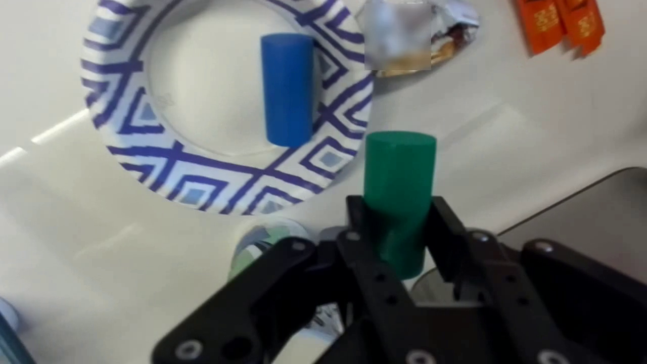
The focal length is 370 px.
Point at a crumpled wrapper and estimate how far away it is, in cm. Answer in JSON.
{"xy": [455, 23], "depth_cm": 18.8}
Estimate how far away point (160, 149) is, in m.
0.22
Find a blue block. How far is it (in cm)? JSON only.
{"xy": [286, 91], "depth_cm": 20.9}
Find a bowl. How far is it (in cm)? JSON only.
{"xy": [218, 184], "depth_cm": 23.6}
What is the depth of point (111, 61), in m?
0.18
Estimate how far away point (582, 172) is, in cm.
31.3
